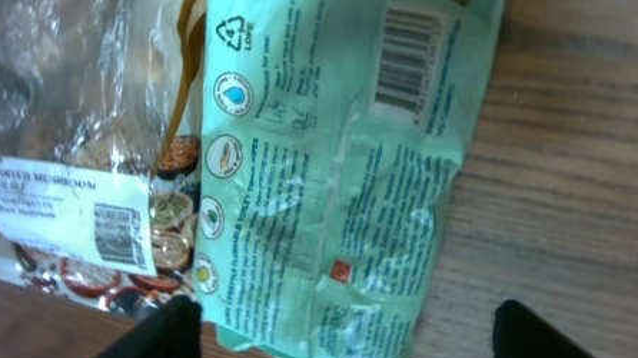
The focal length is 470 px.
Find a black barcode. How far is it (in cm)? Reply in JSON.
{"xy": [116, 221], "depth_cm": 14.6}
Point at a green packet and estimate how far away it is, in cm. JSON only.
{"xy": [349, 60], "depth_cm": 11.7}
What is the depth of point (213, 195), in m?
0.137
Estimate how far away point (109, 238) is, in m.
0.148
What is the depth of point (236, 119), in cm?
13.3
